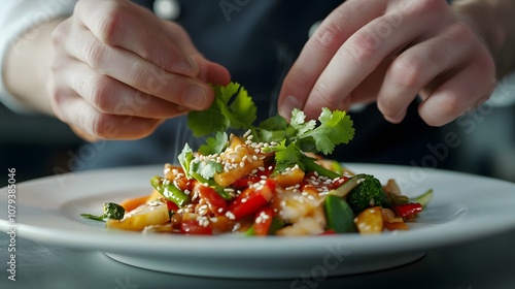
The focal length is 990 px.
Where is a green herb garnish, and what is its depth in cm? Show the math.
Location: (268, 130)
Edge pixels: (187, 120), (348, 140)
Apparent size = sqrt((348 - 187)^2 + (140 - 120)^2) = 162 px
Real size ≈ 9.0 cm
Depth = focal length * real size / apparent size = 990 * 9.0 / 162 = 55.0 cm
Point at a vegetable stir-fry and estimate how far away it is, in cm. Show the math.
Location: (266, 179)
Edge pixels: (87, 216), (430, 191)
Apparent size = sqrt((430 - 87)^2 + (216 - 191)^2) = 344 px
Real size ≈ 18.2 cm
Depth = focal length * real size / apparent size = 990 * 18.2 / 344 = 52.4 cm
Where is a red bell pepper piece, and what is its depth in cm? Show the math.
Location: (251, 199)
Edge pixels: (229, 215), (275, 184)
Apparent size = sqrt((275 - 229)^2 + (215 - 184)^2) = 55 px
Real size ≈ 2.8 cm
Depth = focal length * real size / apparent size = 990 * 2.8 / 55 = 50.4 cm
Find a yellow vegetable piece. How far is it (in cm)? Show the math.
Location: (141, 217)
Edge pixels: (106, 226), (167, 210)
Apparent size = sqrt((167 - 106)^2 + (226 - 210)^2) = 63 px
Real size ≈ 3.2 cm
Depth = focal length * real size / apparent size = 990 * 3.2 / 63 = 50.3 cm
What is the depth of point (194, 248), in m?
0.414
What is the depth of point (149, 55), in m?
0.543
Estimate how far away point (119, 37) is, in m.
0.545
